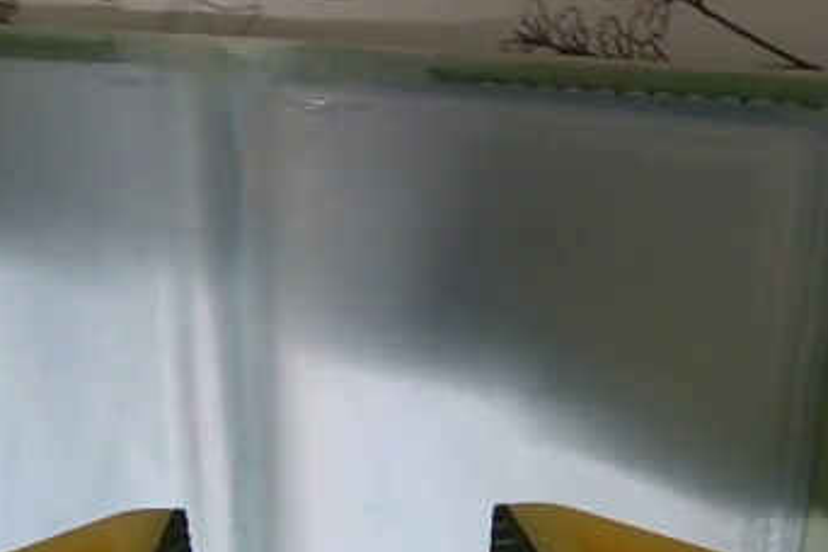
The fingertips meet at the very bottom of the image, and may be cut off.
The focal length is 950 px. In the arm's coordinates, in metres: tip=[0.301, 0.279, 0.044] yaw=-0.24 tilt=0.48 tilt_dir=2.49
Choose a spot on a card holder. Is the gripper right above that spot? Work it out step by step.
Card holder: at (519, 313)
Going straight down, the gripper lands at: (427, 433)
Offset right in the picture ≈ 0.011 m
Offset up in the picture ≈ 0.018 m
Picture right, in the arm's axes = (cos(yaw), sin(yaw)) = (cos(-0.24), sin(-0.24)) = (0.971, -0.238)
Picture up, in the arm's axes = (-sin(yaw), cos(yaw)) = (0.238, 0.971)
Move = offset right * picture right + offset up * picture up = 0.011 * (0.971, -0.238) + 0.018 * (0.238, 0.971) = (0.015, 0.015) m
Target = tip + move = (0.301, 0.279) + (0.015, 0.015) = (0.316, 0.294) m
Distance to move = sqrt(0.015^2 + 0.015^2) = 0.021 m
Lined up (within 0.02 m)? 0.021 >= 0.02, so no
